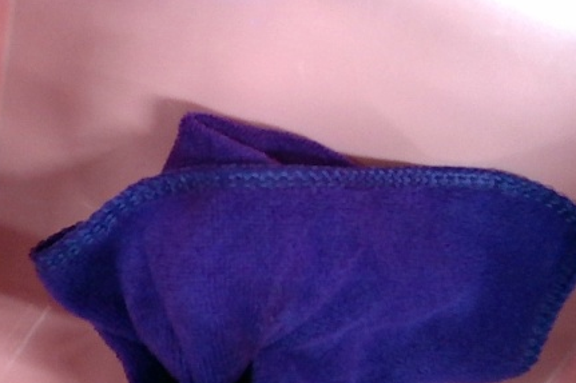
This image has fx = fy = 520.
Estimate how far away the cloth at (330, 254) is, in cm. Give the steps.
Real size ≈ 13.5 cm
Edge pixels: (113, 350), (512, 175)
Apparent size = √((512 − 113)² + (350 − 175)²) = 436 px
Distance from the camera = focal length × real size ÷ apparent size = 520 × 13.5 ÷ 436 = 16.1 cm
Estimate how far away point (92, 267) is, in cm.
16.0
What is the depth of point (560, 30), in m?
0.14
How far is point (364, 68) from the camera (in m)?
0.15
